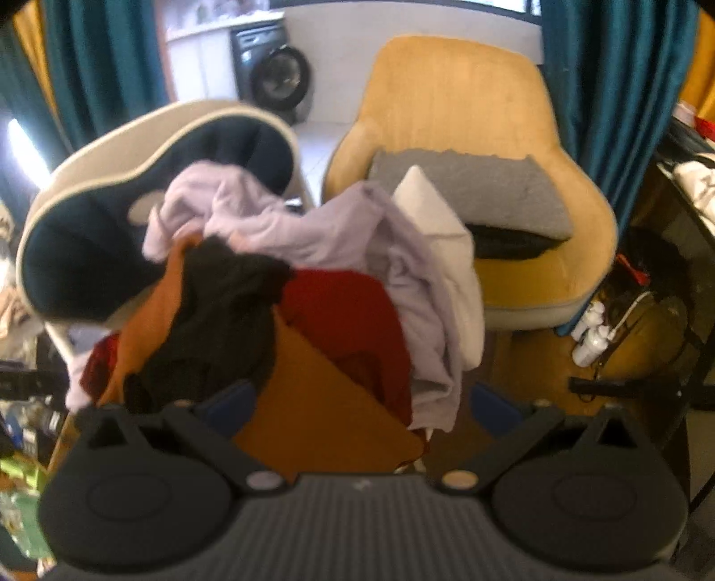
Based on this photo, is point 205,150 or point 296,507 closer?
point 296,507

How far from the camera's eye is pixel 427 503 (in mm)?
49

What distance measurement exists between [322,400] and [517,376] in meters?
0.843

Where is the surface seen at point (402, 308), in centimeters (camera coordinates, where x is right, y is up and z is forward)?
(4.6, -0.1, 36.7)

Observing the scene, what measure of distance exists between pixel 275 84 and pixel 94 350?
7.047 feet

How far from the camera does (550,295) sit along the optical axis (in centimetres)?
55.1

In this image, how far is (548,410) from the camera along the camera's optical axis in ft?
0.261

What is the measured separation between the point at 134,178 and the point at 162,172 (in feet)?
0.113

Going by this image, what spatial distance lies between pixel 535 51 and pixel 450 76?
65.90 inches

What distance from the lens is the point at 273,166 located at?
14.31 inches

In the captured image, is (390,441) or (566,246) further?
(566,246)

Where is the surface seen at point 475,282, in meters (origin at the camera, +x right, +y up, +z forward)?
(0.155, 0.034, 0.432)

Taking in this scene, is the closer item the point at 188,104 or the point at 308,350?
the point at 308,350

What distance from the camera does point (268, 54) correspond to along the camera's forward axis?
5.300ft

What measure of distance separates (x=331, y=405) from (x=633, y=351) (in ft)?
3.222

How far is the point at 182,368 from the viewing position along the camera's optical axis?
26.4 centimetres

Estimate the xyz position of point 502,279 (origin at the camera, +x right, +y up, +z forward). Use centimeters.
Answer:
(26.4, 5.2, 57.5)

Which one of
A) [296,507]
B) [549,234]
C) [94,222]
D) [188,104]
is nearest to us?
[296,507]

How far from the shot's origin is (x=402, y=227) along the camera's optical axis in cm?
33.0

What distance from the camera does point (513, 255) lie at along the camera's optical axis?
59.2cm

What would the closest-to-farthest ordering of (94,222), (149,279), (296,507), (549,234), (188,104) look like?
(296,507)
(94,222)
(188,104)
(149,279)
(549,234)

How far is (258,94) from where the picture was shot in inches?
66.97

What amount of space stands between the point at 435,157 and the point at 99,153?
2.036ft
